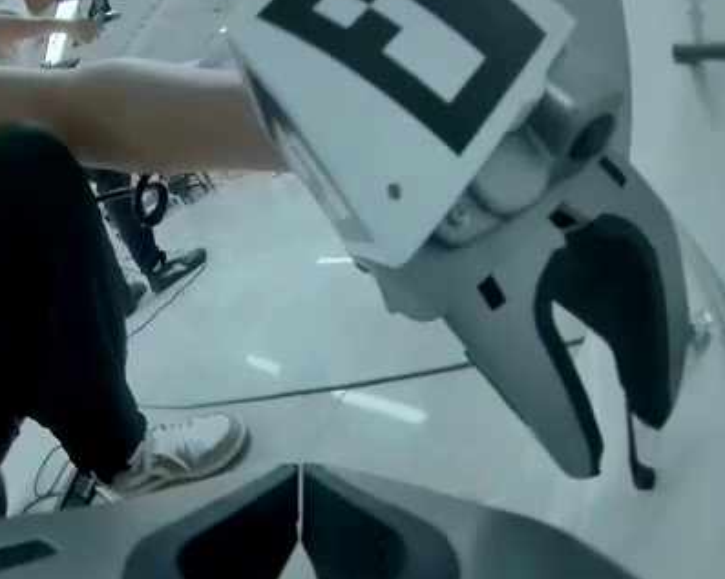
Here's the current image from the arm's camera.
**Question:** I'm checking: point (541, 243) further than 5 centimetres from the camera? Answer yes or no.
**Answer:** yes

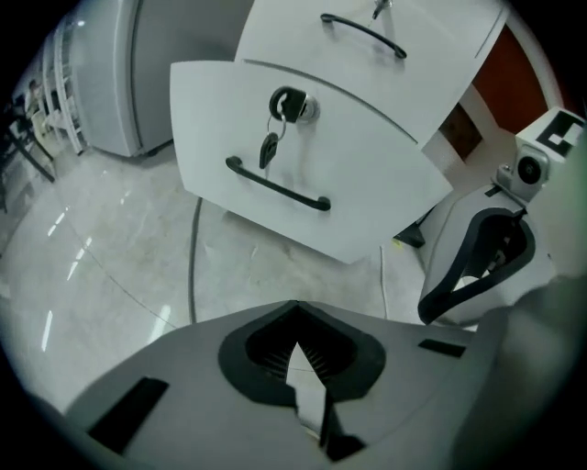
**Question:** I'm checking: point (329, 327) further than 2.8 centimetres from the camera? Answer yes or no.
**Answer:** yes

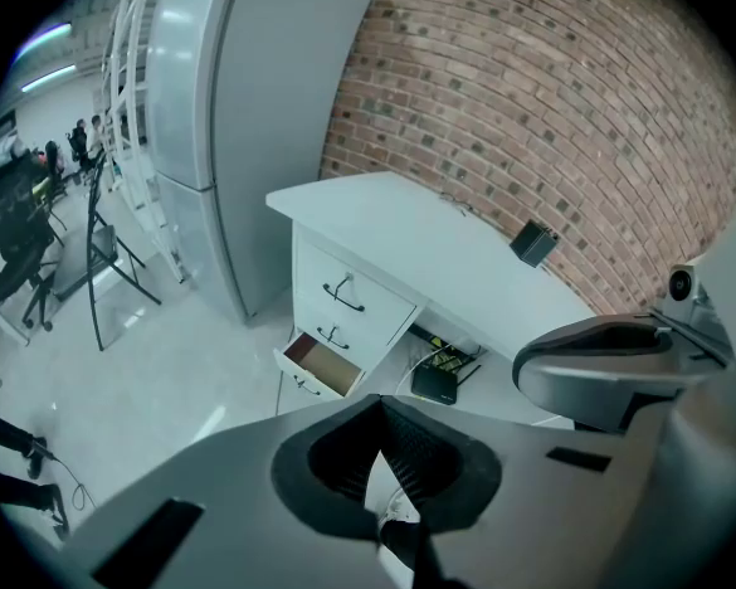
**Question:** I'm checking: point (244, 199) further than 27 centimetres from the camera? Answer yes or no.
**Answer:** yes

